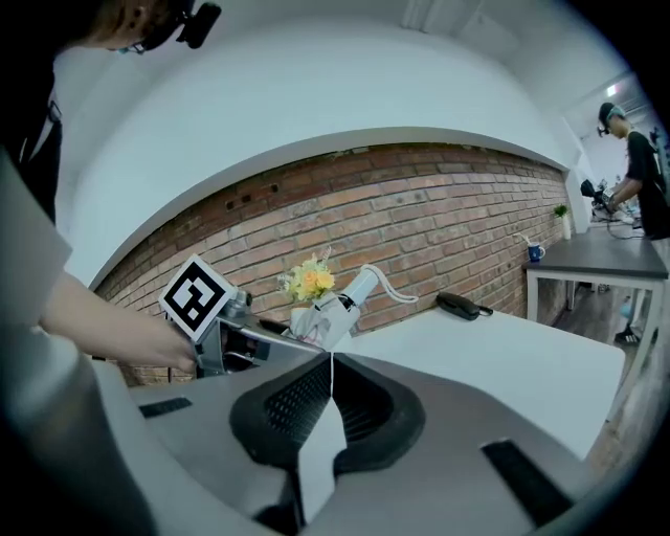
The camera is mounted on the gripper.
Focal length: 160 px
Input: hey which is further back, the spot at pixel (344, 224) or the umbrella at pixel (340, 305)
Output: The spot at pixel (344, 224).
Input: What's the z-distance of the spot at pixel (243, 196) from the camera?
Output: 52.7 centimetres.
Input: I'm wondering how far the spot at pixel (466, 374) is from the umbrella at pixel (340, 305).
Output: 30.9 centimetres.
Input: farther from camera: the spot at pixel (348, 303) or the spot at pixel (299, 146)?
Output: The spot at pixel (299, 146).
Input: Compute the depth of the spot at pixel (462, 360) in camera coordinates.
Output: 27.0 centimetres.
